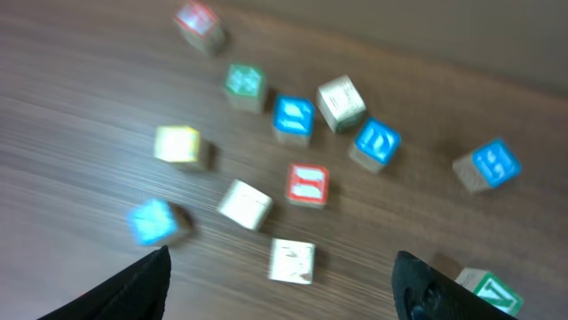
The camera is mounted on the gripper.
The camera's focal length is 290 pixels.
> If someone blew on the yellow cube at (180,147) from the side facing the middle of the photo, which way would it drift in the image, right or left?
left
> A scan reads the image's pixels row by row starting from the top. Which does it reach first, the green-lettered cube at (245,83) or the yellow cube at (180,147)?
the green-lettered cube
